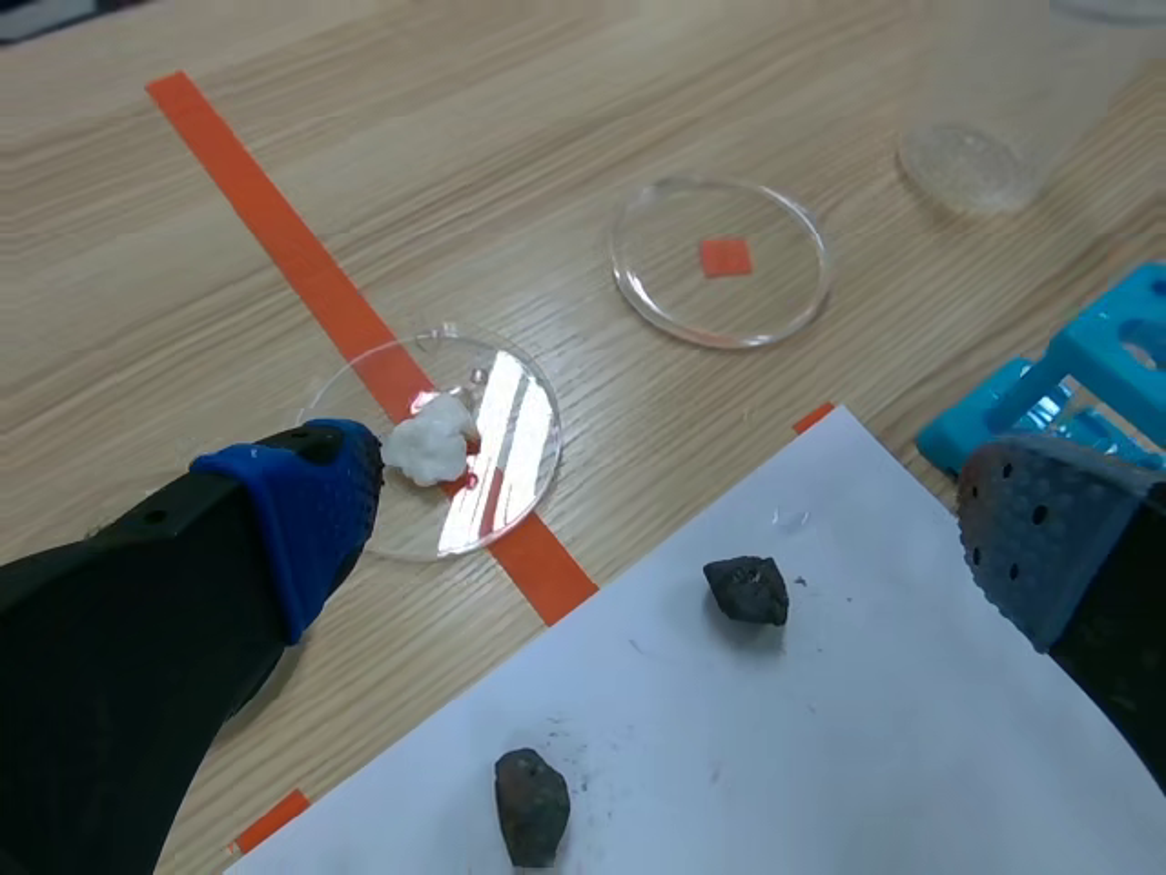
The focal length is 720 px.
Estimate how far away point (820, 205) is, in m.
0.319
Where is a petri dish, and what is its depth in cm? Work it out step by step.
Location: (731, 305)
Edge pixels: (611, 248), (830, 279)
Span in pixels = √((830 − 611)² + (279 − 248)²) = 221 px
Physical span ≈ 9.2 cm
Distance = focal length × physical span ÷ span in pixels = 720 × 9.2 ÷ 221 = 30.0 cm
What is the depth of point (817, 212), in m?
0.316
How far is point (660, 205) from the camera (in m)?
0.313
